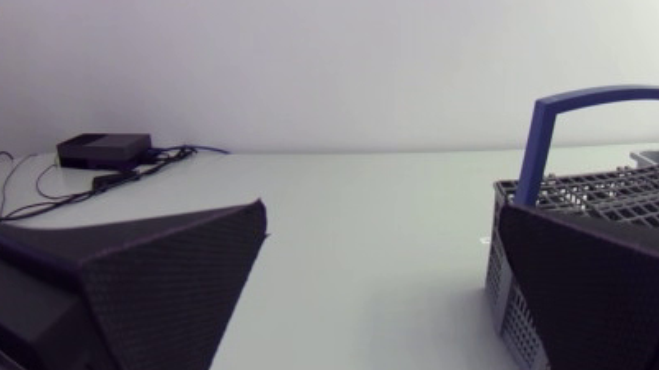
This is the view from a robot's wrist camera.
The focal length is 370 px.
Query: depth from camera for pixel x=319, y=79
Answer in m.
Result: Approx. 0.759 metres
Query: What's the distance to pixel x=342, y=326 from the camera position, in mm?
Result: Approx. 328 millimetres
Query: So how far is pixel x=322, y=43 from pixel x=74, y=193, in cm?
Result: Approx. 60.1 centimetres
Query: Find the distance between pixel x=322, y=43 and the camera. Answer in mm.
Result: Approx. 727 millimetres
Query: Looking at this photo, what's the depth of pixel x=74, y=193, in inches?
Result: Approx. 24.4 inches
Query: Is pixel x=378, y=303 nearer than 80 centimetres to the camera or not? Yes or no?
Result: Yes
